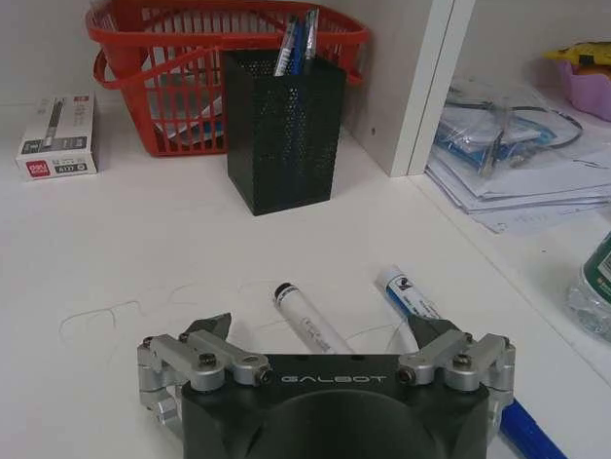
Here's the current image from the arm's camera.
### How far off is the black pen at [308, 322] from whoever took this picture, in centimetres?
22.0 cm

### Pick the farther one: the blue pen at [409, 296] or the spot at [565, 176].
the spot at [565, 176]

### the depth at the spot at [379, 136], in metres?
0.384 m

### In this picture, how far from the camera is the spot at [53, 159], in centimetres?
32.2 cm

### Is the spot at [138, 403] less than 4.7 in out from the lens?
no

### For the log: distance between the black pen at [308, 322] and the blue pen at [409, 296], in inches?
2.5 in

